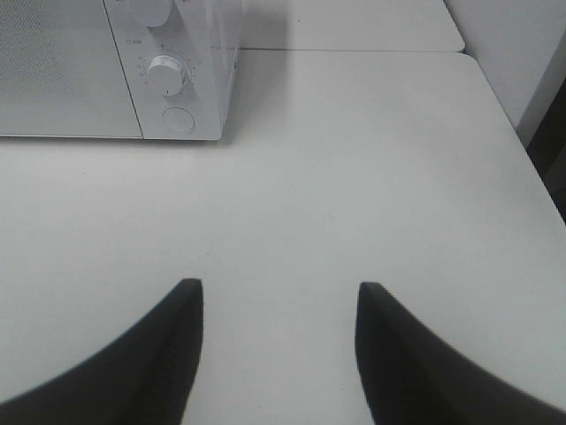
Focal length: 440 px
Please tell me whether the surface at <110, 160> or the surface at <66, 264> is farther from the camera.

The surface at <110, 160>.

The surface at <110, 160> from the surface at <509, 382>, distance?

About 45.3 cm.

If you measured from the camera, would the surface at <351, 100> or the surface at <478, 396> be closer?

The surface at <478, 396>.

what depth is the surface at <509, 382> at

About 34.3 cm.

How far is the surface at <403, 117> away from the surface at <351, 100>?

About 7.2 cm.

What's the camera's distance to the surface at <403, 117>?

About 56.1 cm.

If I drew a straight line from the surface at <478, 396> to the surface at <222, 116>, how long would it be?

About 47.6 cm.

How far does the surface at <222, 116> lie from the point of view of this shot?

About 51.7 cm.

